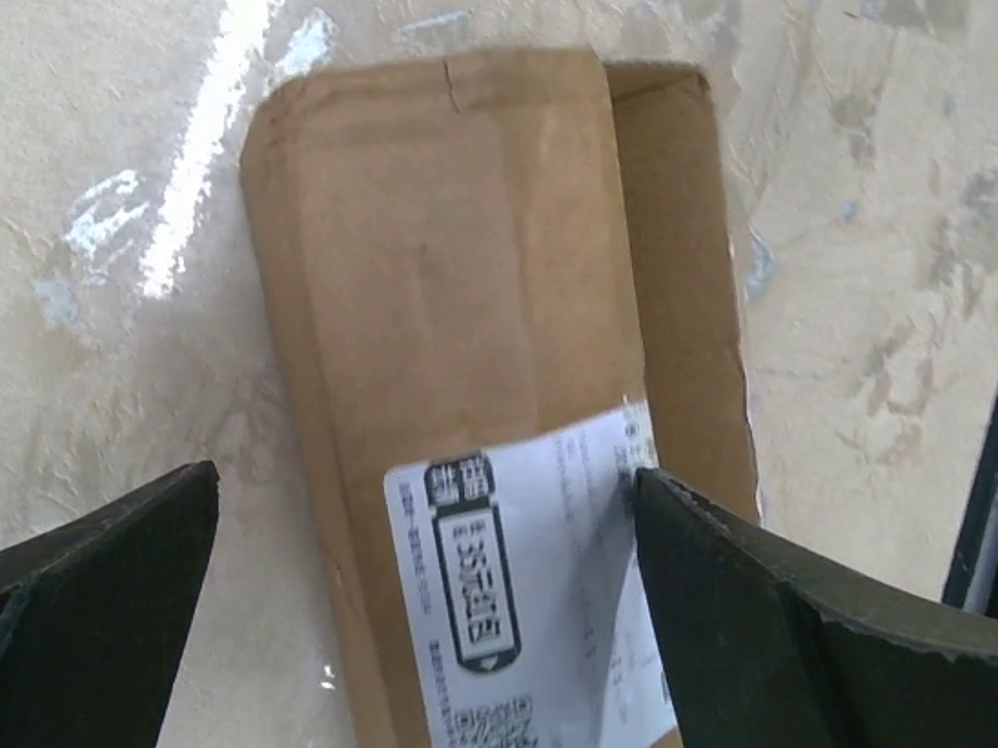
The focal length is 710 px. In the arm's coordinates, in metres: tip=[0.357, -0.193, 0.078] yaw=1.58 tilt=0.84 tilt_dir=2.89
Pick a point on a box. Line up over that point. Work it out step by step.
Box: at (476, 268)
Spot straight below the gripper: (422, 481)
Error right in the picture ≈ 0.006 m
Error up in the picture ≈ 0.043 m
Picture right, in the arm's axes = (cos(yaw), sin(yaw)) = (cos(1.58), sin(1.58)) = (-0.009, 1.000)
Picture up, in the arm's axes = (-sin(yaw), cos(yaw)) = (-1.000, -0.009)
Move = error right × picture right + error up × picture up = 0.006 × (-0.009, 1.000) + 0.043 × (-1.000, -0.009) = (-0.043, 0.006) m
New position = tip + move = (0.357, -0.193) + (-0.043, 0.006) = (0.314, -0.187) m
Distance to move = √((-0.043)² + 0.006²) = 0.043 m
Lined up already (within 0.02 m)? 0.043 ≥ 0.02, so no
